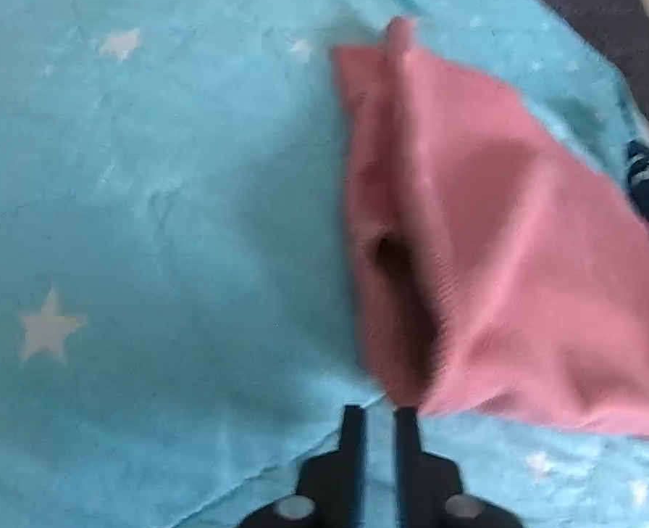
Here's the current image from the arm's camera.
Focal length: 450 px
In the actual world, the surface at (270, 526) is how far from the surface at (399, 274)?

around 11.2 cm

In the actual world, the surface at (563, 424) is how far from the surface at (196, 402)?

around 15.6 cm

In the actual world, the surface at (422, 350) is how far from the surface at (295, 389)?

around 4.6 cm

